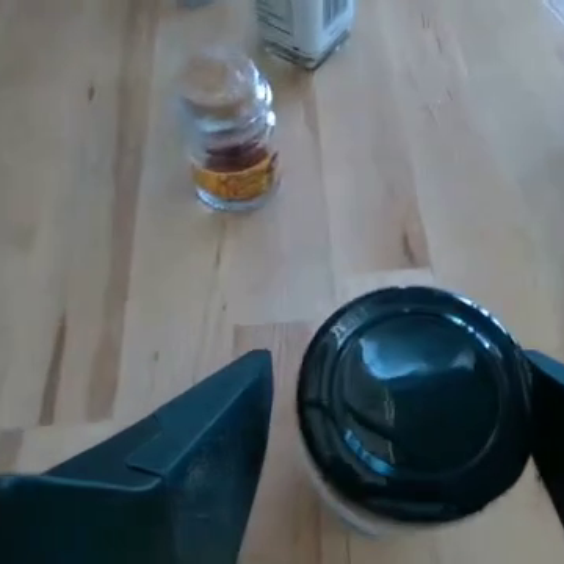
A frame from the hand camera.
1. Would taping a card over the left half of the image leave the black-lidded jar at column 414, row 376 mostly uncovered?
(A) no (B) yes
B
2. Is the black-lidded jar at column 414, row 376's pixel x-coordinate greater than half the image width?
(A) yes (B) no
A
